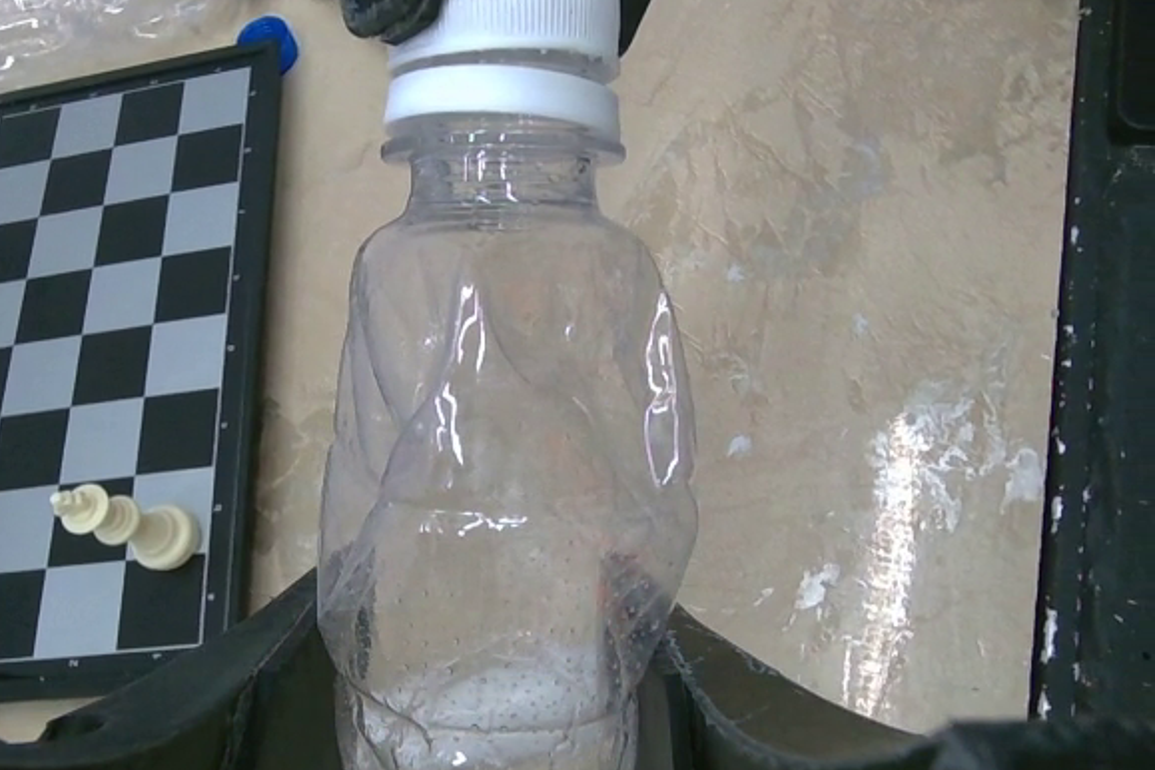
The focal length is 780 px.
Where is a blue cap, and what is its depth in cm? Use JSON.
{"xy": [266, 28], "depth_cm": 40.3}
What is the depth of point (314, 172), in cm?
38.3
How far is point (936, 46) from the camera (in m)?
0.345
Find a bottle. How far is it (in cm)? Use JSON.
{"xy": [509, 517], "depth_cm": 8.7}
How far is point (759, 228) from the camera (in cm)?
33.0
